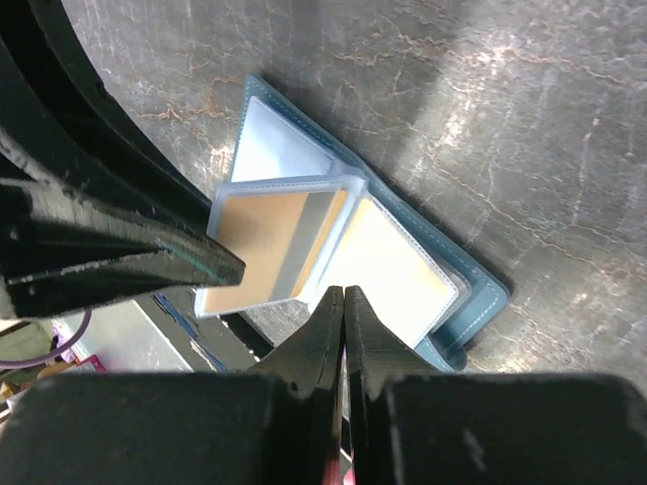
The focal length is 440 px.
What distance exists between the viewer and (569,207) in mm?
140

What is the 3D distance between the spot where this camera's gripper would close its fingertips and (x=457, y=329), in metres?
0.065

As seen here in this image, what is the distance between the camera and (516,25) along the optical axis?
13.0 centimetres

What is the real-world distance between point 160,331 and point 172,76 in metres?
0.290

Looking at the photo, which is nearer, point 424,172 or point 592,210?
point 592,210

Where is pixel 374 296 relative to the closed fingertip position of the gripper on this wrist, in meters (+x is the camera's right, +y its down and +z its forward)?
(0.017, 0.008, 0.057)

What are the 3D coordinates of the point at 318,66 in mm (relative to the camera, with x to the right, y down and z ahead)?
(-2, -77, 190)

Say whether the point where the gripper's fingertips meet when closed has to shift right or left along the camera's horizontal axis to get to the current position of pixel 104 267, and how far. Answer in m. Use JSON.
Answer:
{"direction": "left", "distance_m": 0.085}

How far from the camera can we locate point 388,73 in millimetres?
168

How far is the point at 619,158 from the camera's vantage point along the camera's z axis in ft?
0.408

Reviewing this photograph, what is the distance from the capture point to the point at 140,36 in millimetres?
279

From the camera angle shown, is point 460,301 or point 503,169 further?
point 460,301

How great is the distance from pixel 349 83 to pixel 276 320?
0.175m

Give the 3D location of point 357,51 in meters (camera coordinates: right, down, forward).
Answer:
(0.014, -0.076, 0.174)

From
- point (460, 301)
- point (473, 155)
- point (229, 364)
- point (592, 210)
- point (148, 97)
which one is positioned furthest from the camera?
point (229, 364)

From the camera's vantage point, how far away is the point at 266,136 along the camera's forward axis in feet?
0.727

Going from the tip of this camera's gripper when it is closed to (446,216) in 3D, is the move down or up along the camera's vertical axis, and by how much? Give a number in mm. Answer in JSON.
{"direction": "up", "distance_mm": 28}

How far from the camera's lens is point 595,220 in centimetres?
13.5

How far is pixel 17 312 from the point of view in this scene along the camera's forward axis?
0.492 feet

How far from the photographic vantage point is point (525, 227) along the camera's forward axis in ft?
0.502

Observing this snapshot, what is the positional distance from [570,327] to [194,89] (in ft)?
0.759

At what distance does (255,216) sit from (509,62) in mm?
107

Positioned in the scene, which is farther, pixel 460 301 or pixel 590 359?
pixel 460 301

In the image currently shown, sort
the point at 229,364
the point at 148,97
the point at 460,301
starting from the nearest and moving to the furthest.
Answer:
the point at 460,301
the point at 148,97
the point at 229,364

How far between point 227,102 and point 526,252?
174 mm

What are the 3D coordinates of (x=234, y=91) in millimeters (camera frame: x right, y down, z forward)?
(-47, -81, 237)

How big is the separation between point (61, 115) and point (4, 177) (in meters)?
0.029
